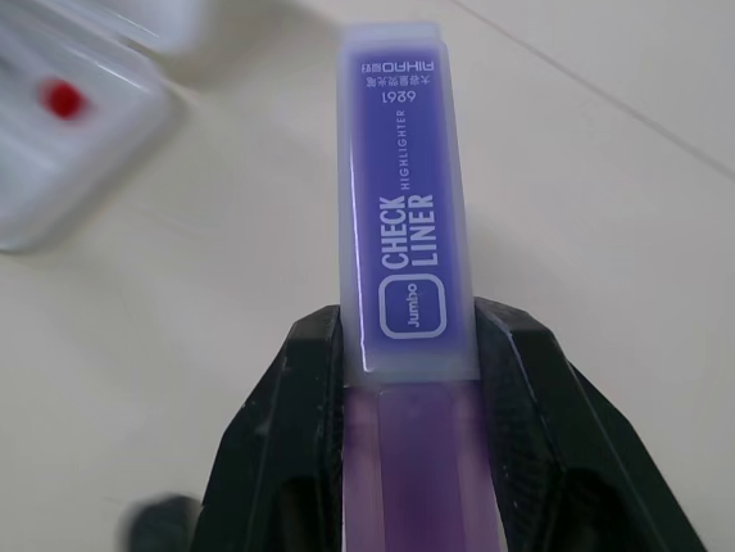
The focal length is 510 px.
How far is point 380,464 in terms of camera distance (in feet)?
0.276

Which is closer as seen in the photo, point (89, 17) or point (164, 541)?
point (164, 541)

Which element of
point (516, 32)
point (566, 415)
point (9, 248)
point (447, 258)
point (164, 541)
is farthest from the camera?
point (516, 32)

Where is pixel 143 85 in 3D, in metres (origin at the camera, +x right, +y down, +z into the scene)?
(-0.093, -0.079, 0.205)

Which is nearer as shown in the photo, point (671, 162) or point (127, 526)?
point (127, 526)

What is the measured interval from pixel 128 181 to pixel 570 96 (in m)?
0.208

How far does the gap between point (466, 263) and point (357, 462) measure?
3.9 centimetres

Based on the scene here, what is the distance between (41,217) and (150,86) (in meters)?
0.069

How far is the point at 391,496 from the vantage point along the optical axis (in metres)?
0.083

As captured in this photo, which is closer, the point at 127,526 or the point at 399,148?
the point at 399,148

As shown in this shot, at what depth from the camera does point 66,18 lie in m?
0.210

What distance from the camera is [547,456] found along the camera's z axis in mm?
61

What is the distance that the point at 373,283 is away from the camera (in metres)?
0.090

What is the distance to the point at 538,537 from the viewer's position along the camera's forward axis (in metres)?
0.065

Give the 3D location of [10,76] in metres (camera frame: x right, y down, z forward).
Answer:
(-0.148, -0.083, 0.203)

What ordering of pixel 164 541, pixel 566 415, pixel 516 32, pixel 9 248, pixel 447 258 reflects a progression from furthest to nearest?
pixel 516 32 → pixel 9 248 → pixel 164 541 → pixel 447 258 → pixel 566 415

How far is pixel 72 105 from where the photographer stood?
198 mm

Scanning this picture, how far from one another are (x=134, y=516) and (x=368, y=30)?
0.139m

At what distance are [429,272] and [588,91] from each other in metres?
0.210

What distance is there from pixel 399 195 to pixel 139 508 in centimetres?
11.6

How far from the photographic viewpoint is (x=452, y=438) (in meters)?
0.084

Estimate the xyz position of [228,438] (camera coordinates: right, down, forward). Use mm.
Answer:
(-18, 20, 64)

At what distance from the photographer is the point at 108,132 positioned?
0.648ft
